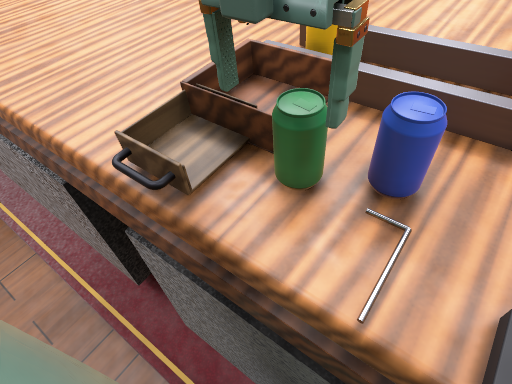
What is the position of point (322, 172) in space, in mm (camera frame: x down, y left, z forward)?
(-26, -88, 432)

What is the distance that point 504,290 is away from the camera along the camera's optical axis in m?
0.33

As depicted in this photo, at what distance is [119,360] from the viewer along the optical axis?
1025mm

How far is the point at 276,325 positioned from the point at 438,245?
0.700 feet

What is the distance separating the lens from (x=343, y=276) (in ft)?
1.16

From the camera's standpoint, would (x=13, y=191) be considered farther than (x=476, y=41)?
Yes

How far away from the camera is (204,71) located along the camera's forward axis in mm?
540

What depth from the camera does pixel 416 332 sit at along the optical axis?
1.015 ft

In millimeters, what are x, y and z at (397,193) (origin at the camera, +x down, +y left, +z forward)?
(2, -173, 400)

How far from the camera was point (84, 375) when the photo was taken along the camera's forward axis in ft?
0.42

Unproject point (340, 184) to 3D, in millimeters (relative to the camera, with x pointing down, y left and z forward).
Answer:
(-10, -114, 442)

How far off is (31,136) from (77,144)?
0.17 meters

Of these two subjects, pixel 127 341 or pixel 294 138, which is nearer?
pixel 294 138

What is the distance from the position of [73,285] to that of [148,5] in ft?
3.23

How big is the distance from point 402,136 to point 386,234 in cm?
11.6

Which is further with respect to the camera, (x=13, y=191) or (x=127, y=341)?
(x=13, y=191)

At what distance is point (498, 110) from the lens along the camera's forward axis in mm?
437

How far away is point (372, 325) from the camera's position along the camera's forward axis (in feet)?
1.04

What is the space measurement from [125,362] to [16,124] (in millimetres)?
764

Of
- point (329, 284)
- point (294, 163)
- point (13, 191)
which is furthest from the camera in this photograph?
point (13, 191)

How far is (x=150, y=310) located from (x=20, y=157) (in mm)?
619

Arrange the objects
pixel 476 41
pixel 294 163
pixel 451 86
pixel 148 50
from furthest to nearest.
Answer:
pixel 148 50
pixel 476 41
pixel 451 86
pixel 294 163

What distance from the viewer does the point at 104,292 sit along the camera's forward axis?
116.3cm
